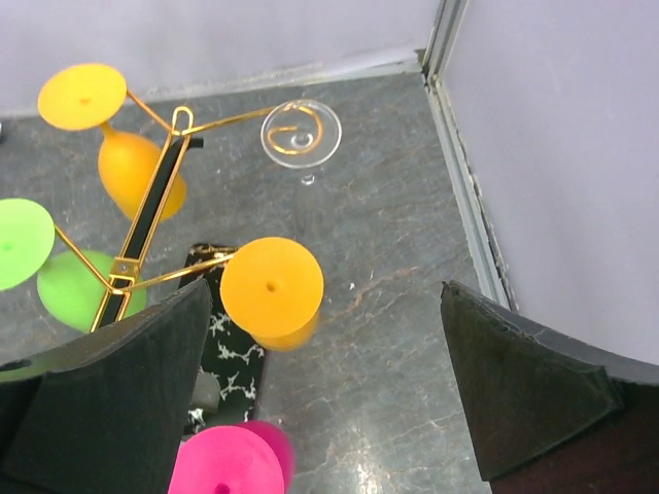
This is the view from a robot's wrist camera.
distance camera to the surface at (395, 465) ... 50.2 cm
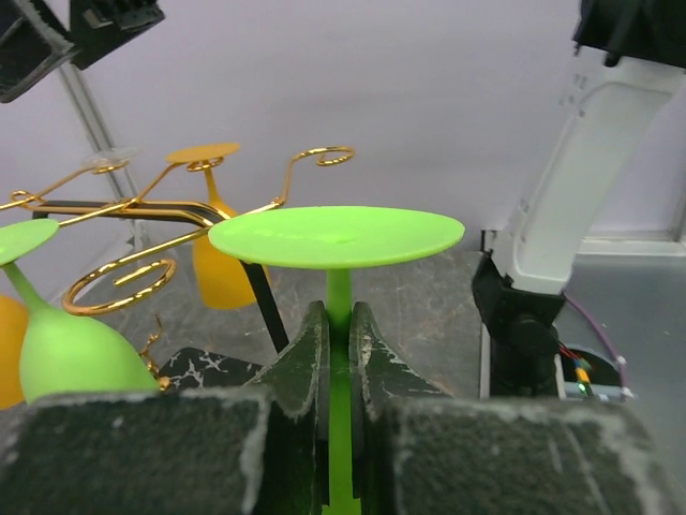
distance camera to the surface at (550, 87) ... 59.1 cm
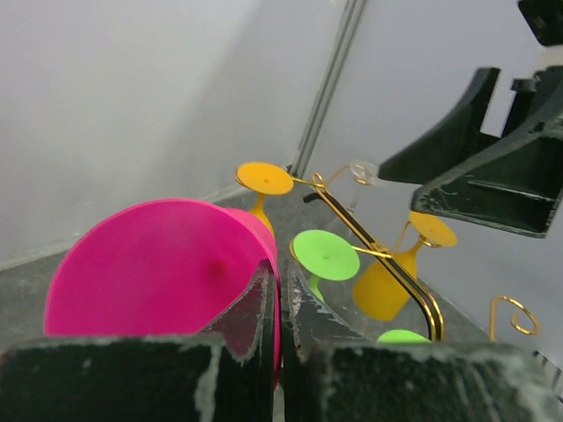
distance camera to the surface at (553, 126) ... 20.5 cm
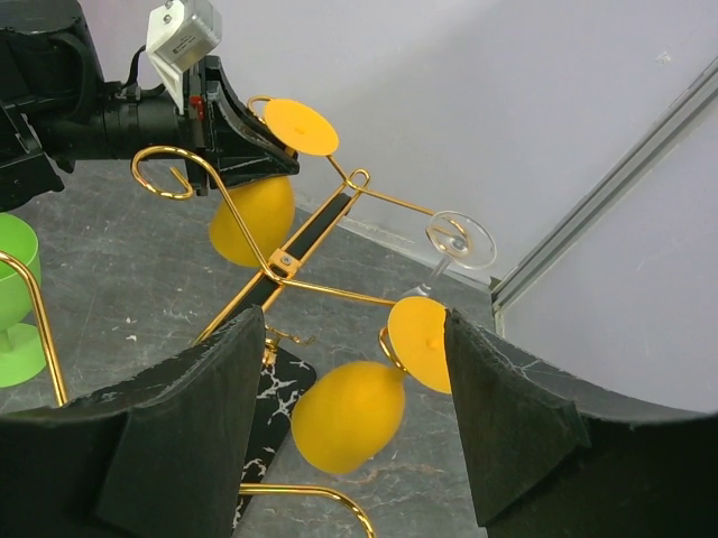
distance camera to the surface at (342, 234) ... 77.5 cm
